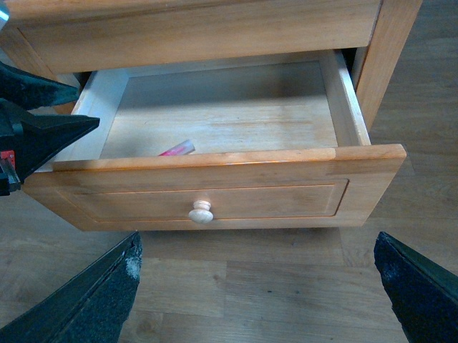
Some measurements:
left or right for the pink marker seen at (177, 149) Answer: left
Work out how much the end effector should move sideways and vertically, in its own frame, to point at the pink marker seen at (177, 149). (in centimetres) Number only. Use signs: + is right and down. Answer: -8.1, 9.6
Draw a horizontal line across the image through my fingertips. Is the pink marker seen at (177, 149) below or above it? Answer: above
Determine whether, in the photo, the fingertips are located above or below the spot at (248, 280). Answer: above
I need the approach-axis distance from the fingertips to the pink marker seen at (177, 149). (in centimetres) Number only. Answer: 28.0
